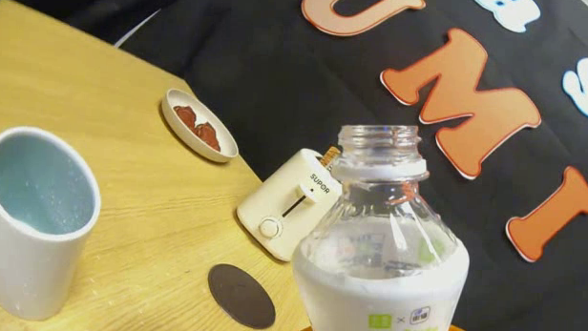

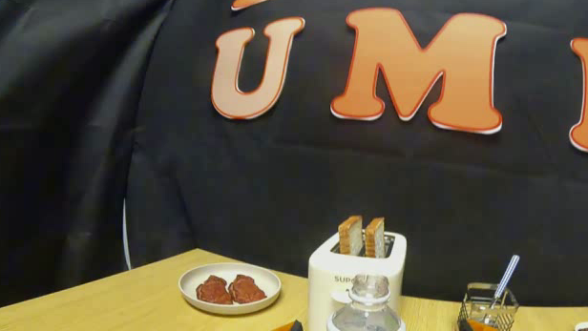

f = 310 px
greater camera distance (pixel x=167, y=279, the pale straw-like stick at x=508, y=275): pixel x=167, y=279
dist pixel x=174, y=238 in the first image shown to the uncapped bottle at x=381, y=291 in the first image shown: 11.1 in
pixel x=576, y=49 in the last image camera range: 15.1 in
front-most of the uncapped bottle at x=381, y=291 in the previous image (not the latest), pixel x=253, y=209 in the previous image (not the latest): the uncapped bottle at x=381, y=291 in the previous image (not the latest)
